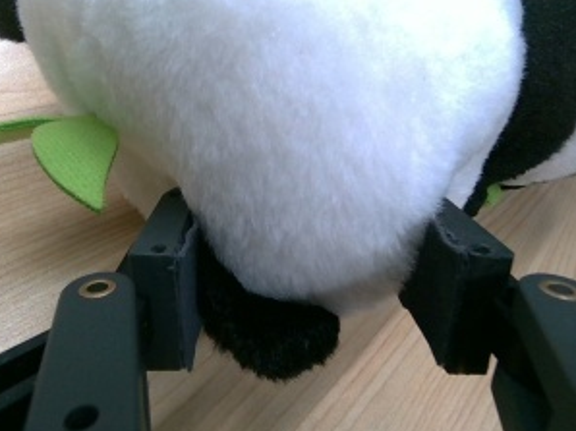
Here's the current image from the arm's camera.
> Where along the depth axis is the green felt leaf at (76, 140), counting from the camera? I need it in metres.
0.090
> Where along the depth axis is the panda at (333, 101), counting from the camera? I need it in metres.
0.073
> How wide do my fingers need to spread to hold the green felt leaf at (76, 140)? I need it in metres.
0.016
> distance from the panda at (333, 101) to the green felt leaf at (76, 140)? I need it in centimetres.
5.5
